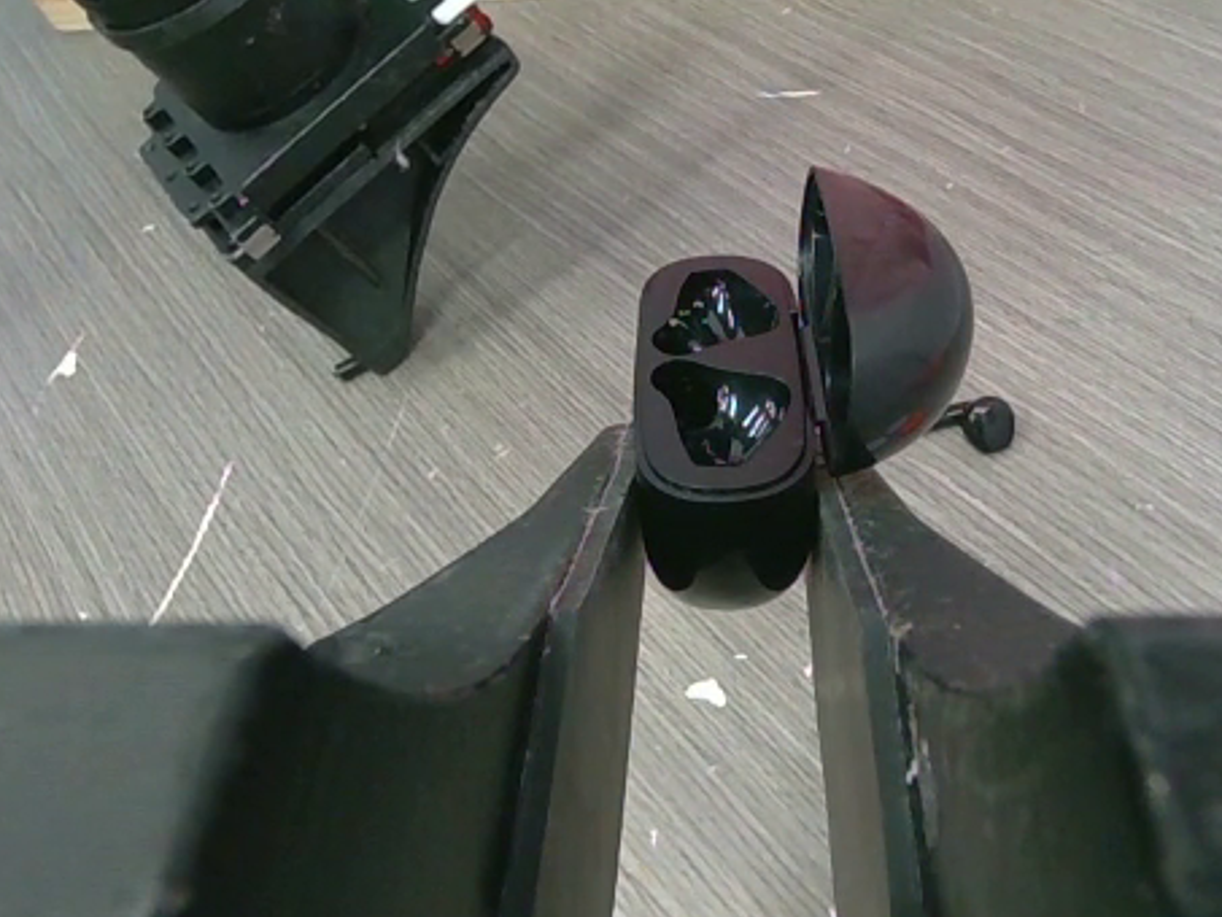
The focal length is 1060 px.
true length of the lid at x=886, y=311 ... 3.2 cm
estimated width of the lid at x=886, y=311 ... 1.8 cm
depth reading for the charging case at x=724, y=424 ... 12.2 cm
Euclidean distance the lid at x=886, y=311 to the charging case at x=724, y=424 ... 2.3 cm
